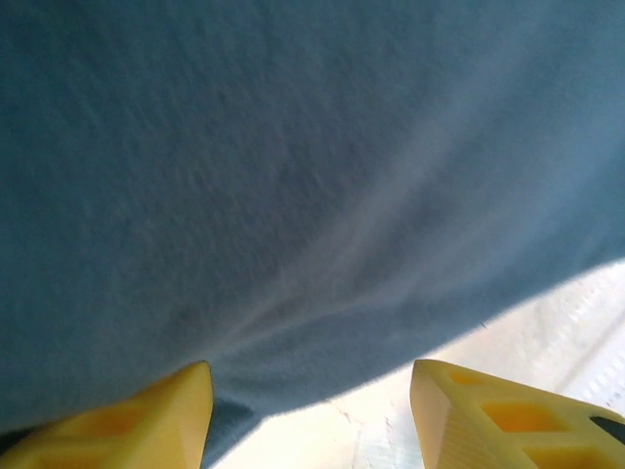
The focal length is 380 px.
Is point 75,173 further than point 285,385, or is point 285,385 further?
point 285,385

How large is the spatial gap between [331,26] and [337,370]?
0.11 metres

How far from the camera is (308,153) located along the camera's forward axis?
0.08 meters

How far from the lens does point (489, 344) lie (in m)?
0.20

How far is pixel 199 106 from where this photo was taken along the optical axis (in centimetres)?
6.3

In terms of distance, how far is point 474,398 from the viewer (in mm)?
70

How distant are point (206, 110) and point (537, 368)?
32.2 cm

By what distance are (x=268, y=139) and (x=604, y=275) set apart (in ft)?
0.85

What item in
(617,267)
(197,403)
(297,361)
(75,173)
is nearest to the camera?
(75,173)

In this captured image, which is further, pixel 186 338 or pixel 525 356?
pixel 525 356

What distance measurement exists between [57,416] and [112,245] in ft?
0.11

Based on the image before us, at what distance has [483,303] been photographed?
146mm

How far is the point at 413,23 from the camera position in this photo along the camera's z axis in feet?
0.24

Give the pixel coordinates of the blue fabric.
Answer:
(293, 176)

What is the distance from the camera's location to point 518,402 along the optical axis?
0.07m

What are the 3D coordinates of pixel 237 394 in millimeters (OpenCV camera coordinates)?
(-21, 48, 116)

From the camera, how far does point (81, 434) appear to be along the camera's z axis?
2.50 inches

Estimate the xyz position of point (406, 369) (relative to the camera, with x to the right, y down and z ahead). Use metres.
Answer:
(0.045, 0.060, 0.171)
